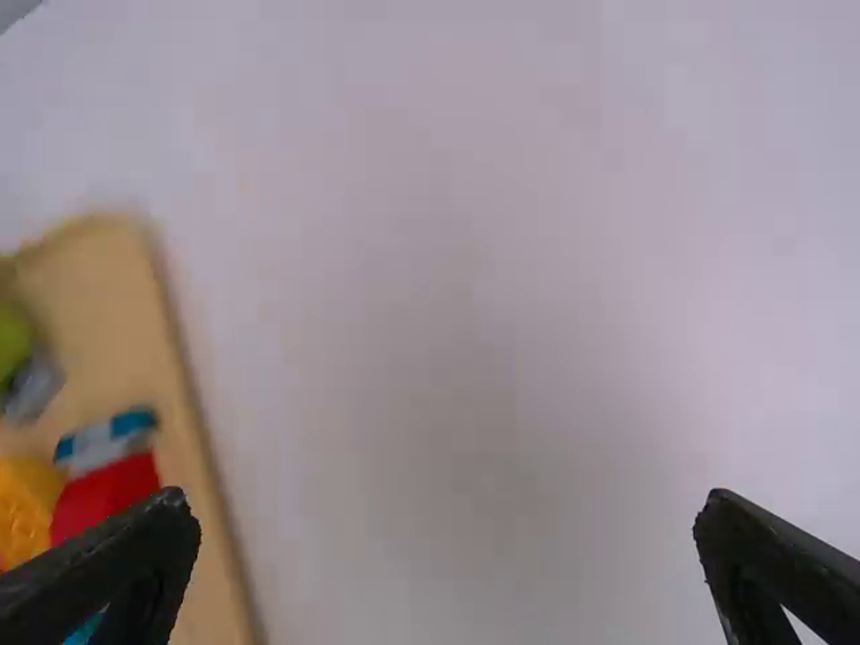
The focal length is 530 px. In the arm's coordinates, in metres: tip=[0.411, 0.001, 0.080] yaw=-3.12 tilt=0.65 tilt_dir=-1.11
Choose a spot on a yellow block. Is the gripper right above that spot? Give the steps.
Yellow block: at (24, 511)
Going straight down, the gripper lands at: (531, 451)
Error right in the image ~ -0.210 m
Error up in the image ~ -0.027 m
Image right, in the arm's axes = (cos(yaw), sin(yaw)) = (cos(-3.12), sin(-3.12)) = (-1.000, -0.022)
Image up, in the arm's axes = (-sin(yaw), cos(yaw)) = (0.022, -1.000)
Move = error right * image right + error up * image up = -0.210 * (-1.000, -0.022) + (-0.027) * (0.022, -1.000) = (0.209, 0.032) m
Target = tip + move = (0.411, 0.001) + (0.209, 0.032) = (0.620, 0.033) m
Distance to move = sqrt(0.209**2 + 0.032**2) = 0.211 m
Lined up (within 0.02 m)? 0.211 >= 0.02, so no
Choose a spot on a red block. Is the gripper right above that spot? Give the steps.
Red block: at (109, 496)
Going straight down, the gripper lands at: (531, 451)
Error right in the image ~ -0.163 m
Error up in the image ~ -0.019 m
Image right, in the arm's axes = (cos(yaw), sin(yaw)) = (cos(-3.12), sin(-3.12)) = (-1.000, -0.022)
Image up, in the arm's axes = (-sin(yaw), cos(yaw)) = (0.022, -1.000)
Move = error right * image right + error up * image up = -0.163 * (-1.000, -0.022) + (-0.019) * (0.022, -1.000) = (0.163, 0.023) m
Target = tip + move = (0.411, 0.001) + (0.163, 0.023) = (0.574, 0.024) m
Distance to move = sqrt(0.163**2 + 0.023**2) = 0.165 m
Lined up (within 0.02 m)? 0.165 >= 0.02, so no
